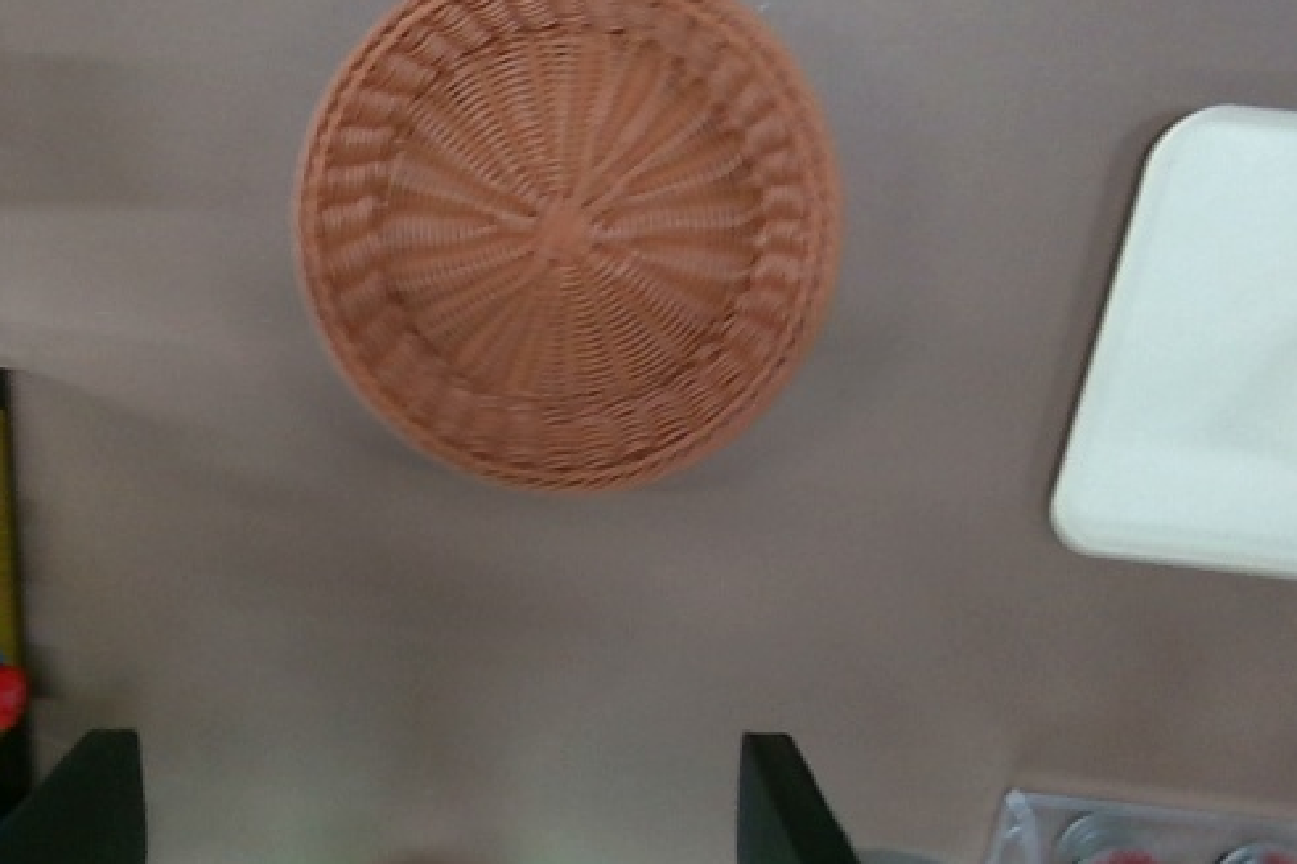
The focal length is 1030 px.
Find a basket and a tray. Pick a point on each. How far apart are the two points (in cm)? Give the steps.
Basket: at (566, 217), depth ≈ 59.0 cm
Tray: at (1234, 355), depth ≈ 59.5 cm
Gap across the image ≈ 39.9 cm
Depth gap = 59.5 - 59.0 = 0.5 cm
Distance = sqrt(gap across the image^2 + depth gap^2) = sqrt(39.9^2 + 0.5^2) = 39.9 cm
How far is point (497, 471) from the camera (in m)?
0.604
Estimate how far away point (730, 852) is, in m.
0.735
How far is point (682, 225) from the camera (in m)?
0.584
